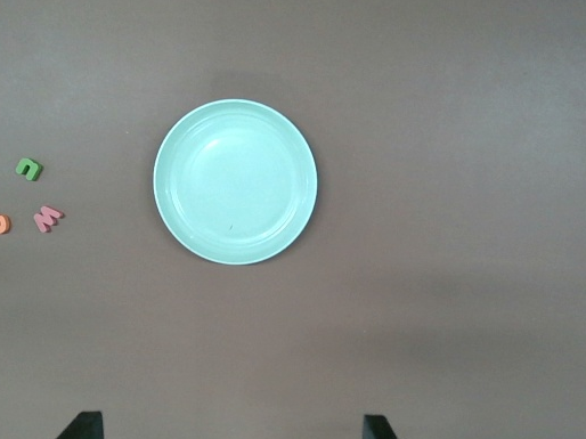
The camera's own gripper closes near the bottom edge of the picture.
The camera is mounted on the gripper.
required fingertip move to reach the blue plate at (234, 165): Left 1.0in; up 5.4in; forward 16.0in
